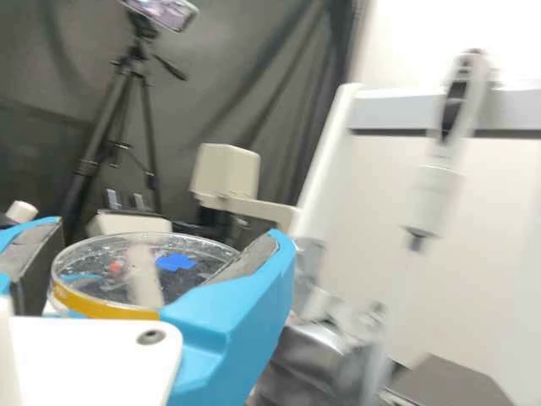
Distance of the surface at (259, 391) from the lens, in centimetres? Depth: 38.5 centimetres.
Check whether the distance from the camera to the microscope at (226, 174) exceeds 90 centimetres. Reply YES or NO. NO
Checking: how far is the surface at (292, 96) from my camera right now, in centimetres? The surface at (292, 96) sits about 130.4 centimetres away.
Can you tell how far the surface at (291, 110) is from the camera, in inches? About 51.7 inches.
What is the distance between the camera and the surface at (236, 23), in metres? About 1.083 metres.
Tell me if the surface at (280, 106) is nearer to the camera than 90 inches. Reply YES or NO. YES
